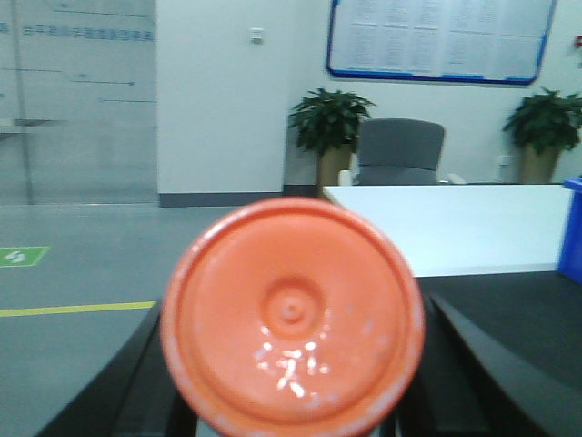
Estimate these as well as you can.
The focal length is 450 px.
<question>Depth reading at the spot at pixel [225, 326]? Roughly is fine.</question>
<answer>84 mm.</answer>
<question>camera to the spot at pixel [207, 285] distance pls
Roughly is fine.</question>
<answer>88 mm.</answer>
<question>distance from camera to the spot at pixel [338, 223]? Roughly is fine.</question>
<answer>93 mm.</answer>
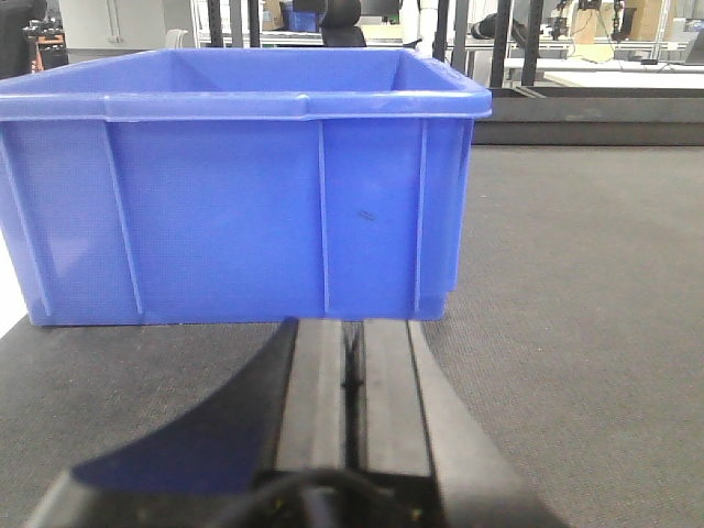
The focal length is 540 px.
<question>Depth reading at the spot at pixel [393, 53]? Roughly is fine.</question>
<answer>717 mm.</answer>
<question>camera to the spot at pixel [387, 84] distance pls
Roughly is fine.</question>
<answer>739 mm.</answer>
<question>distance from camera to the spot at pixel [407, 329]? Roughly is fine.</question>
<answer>108 mm.</answer>
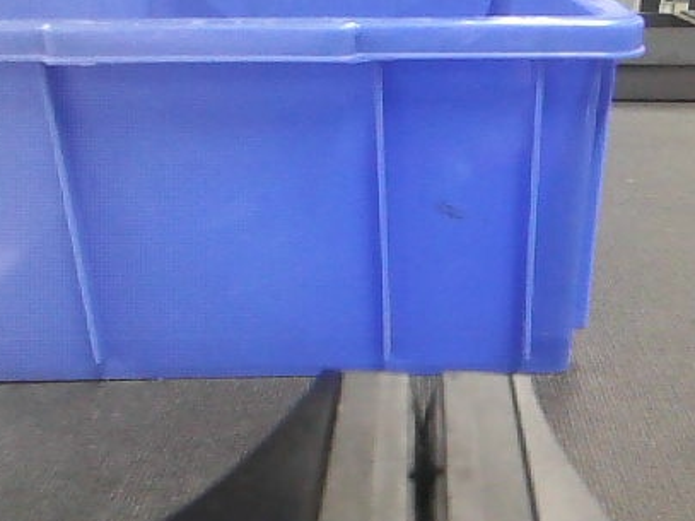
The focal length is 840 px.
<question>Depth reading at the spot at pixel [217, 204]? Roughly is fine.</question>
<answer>374 mm.</answer>
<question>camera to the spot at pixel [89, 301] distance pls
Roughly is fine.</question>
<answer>397 mm.</answer>
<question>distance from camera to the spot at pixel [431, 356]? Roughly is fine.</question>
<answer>407 mm.</answer>
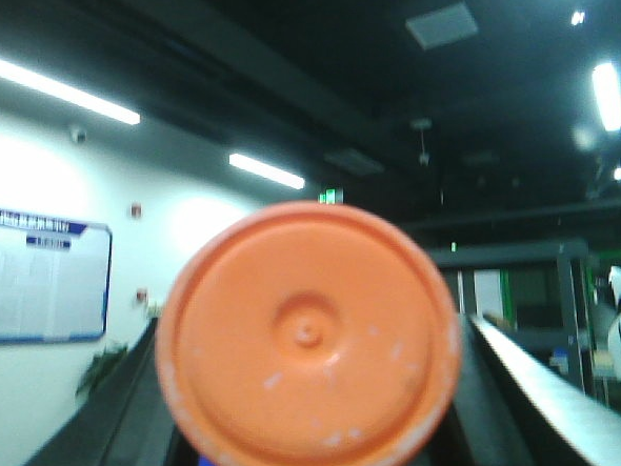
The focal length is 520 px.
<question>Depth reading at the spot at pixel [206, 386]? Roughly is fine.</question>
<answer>76 mm.</answer>
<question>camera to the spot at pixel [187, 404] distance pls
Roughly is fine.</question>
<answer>74 mm.</answer>
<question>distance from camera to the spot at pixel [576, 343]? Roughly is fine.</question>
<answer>1480 mm.</answer>
